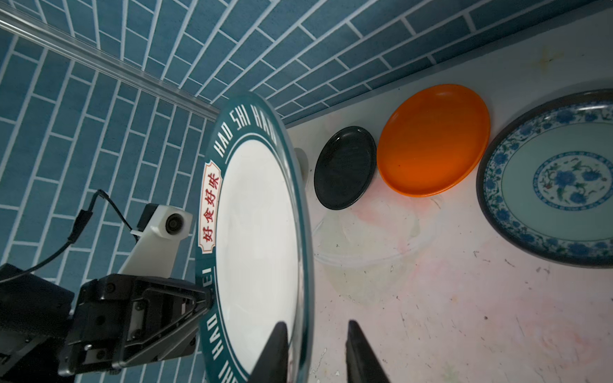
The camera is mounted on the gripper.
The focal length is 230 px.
1. How far away does the point at 312,31 sit from the point where this was shot, in m? Round it. Just the number.
0.37
2. What's the distance to the point at 101,97 from the camera position, in m? Round it. Just the number.
0.57
3. Say how far the point at 312,31 is from the point at 569,129. Give it in m. Round it. Just the number.
0.34
